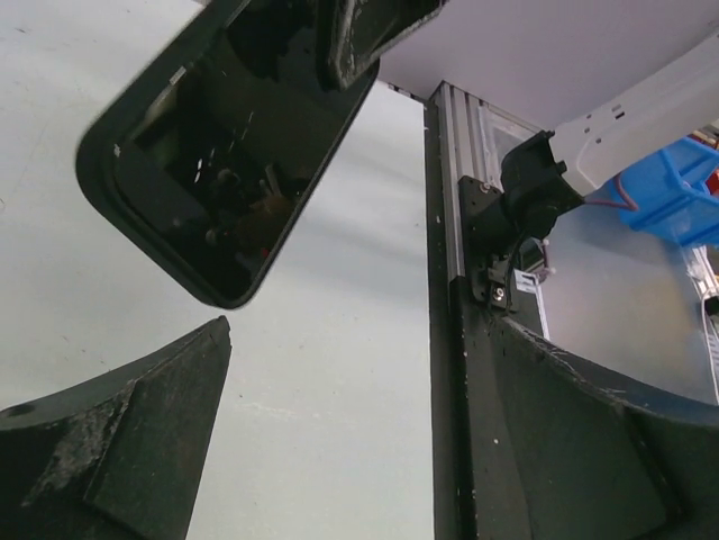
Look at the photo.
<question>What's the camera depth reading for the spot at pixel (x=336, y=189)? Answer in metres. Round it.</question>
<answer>approx. 0.52 metres</answer>
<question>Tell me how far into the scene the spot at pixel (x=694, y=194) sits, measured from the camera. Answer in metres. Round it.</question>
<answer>approx. 0.68 metres</answer>
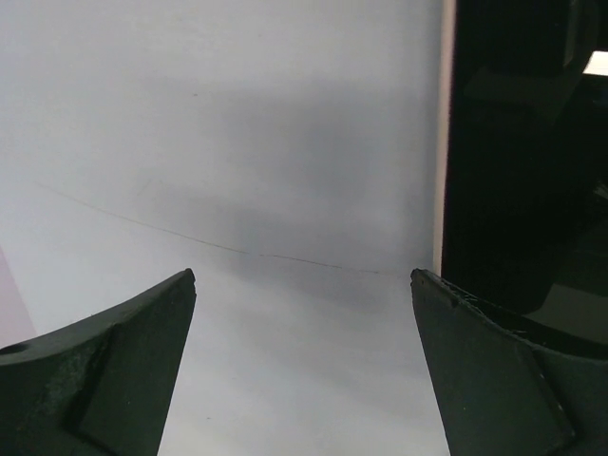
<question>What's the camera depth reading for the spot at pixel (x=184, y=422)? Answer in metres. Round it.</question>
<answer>approx. 0.31 metres</answer>
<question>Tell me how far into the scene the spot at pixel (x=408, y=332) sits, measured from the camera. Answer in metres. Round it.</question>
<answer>approx. 0.17 metres</answer>
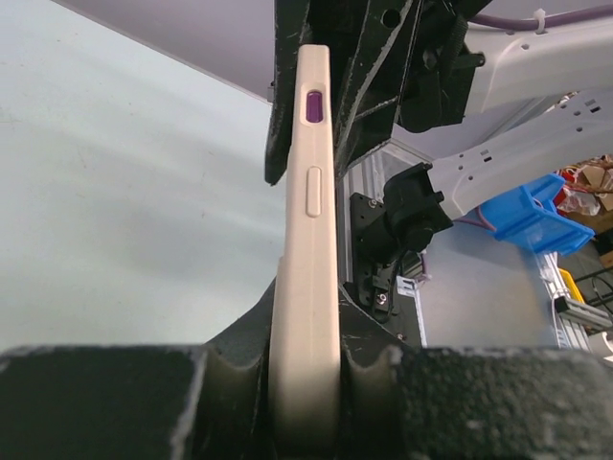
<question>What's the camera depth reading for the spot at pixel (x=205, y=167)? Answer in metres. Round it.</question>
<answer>approx. 0.49 metres</answer>
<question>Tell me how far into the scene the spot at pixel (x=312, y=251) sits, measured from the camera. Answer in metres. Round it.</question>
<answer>approx. 0.07 metres</answer>
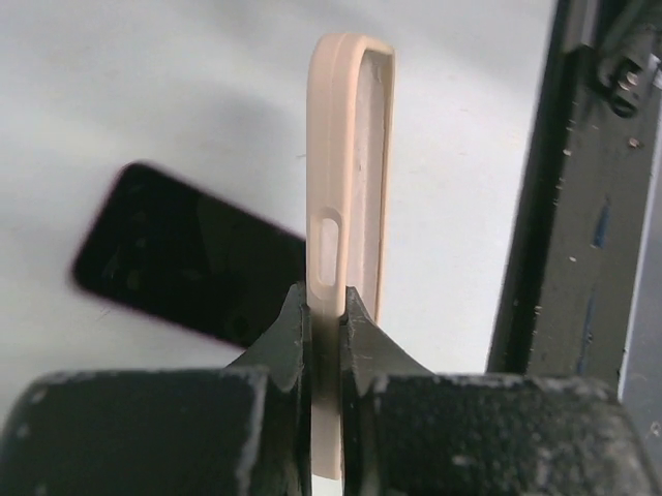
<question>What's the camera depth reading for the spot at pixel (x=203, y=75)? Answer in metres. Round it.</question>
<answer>approx. 0.22 metres</answer>
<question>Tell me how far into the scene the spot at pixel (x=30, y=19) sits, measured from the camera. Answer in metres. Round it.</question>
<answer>approx. 0.18 metres</answer>
